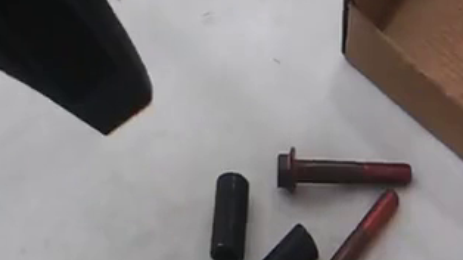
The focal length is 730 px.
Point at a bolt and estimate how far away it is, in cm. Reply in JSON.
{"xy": [294, 170], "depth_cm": 32.4}
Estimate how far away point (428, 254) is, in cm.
31.9
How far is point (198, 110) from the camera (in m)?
0.354
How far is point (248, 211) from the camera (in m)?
0.328
